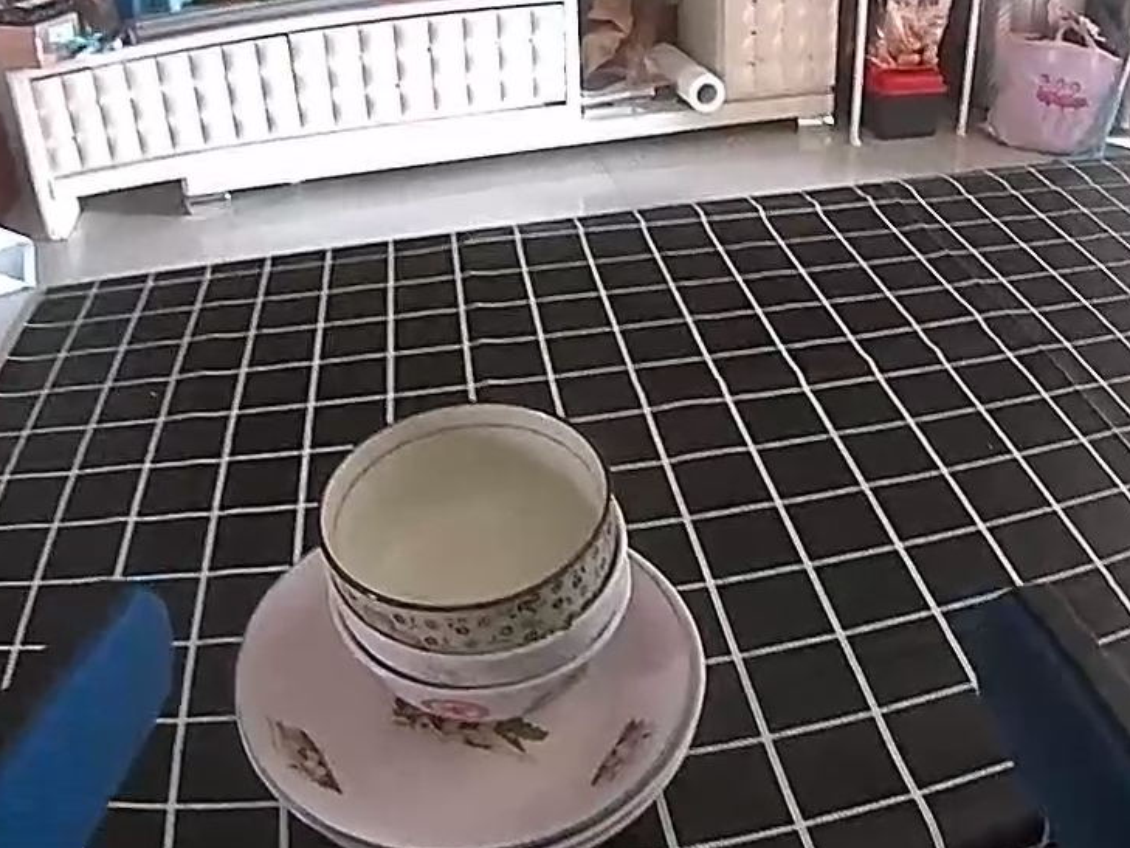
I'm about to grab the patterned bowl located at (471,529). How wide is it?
Something like 4.0 inches.
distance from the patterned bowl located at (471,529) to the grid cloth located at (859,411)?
Looks like 12.1 inches.
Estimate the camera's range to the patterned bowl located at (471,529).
It's 13.4 inches away.
